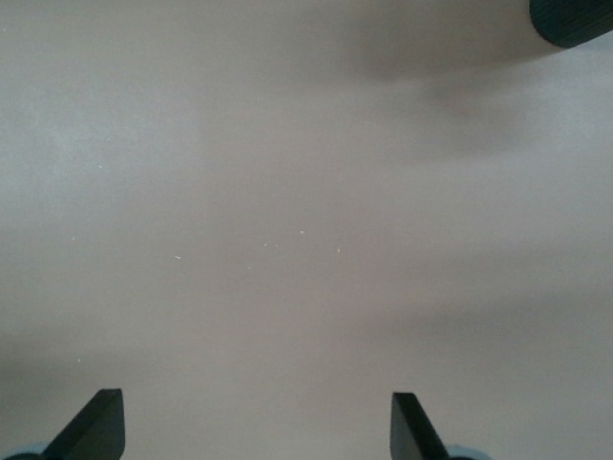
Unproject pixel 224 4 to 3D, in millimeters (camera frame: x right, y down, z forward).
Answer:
(-95, -260, 525)

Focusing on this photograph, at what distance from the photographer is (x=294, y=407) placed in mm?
587

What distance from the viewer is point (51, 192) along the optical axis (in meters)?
0.544

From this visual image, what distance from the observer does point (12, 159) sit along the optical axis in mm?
538

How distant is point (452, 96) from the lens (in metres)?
0.546

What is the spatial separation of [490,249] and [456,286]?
61 millimetres

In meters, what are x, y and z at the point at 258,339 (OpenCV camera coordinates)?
(-0.061, 0.138, 0.575)

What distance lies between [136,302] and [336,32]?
40.7cm

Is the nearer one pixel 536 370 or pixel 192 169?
pixel 192 169

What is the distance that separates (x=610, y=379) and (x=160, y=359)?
58.1 centimetres

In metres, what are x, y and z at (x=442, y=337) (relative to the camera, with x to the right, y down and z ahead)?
(0.173, 0.137, 0.582)

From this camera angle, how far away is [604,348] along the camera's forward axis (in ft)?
1.935

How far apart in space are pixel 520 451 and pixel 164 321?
498 mm

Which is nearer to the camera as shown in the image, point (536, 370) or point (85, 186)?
point (85, 186)

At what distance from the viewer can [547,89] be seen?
54.8 cm

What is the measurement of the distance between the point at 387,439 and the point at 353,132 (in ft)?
1.304

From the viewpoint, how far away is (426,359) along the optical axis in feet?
1.918

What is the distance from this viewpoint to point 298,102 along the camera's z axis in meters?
0.541

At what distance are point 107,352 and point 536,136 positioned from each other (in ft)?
1.950

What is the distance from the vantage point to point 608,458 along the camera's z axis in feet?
1.998

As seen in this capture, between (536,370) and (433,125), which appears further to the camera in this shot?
(536,370)
